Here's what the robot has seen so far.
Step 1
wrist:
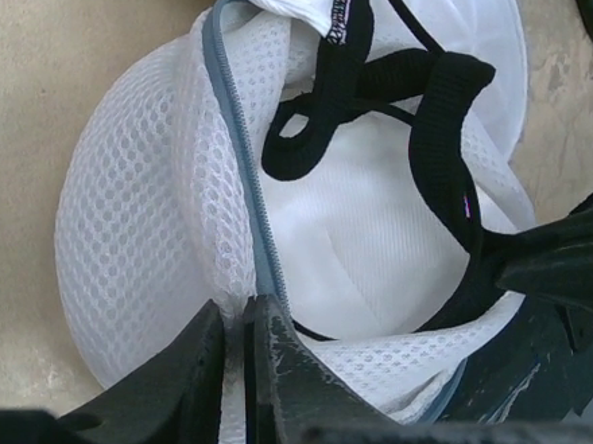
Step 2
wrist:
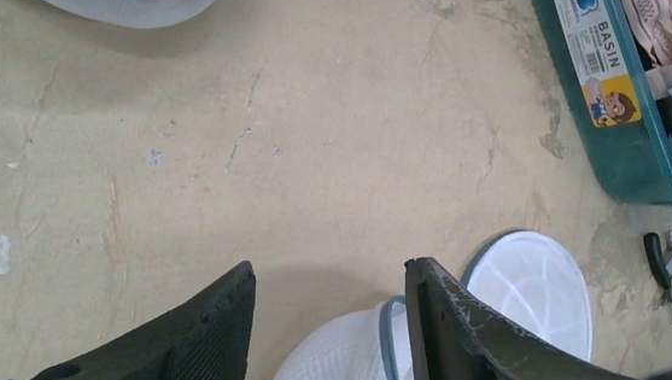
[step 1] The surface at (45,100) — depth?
19.7 centimeters.
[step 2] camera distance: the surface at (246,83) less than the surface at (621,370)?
Yes.
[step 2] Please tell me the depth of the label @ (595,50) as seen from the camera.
42.3 centimeters.
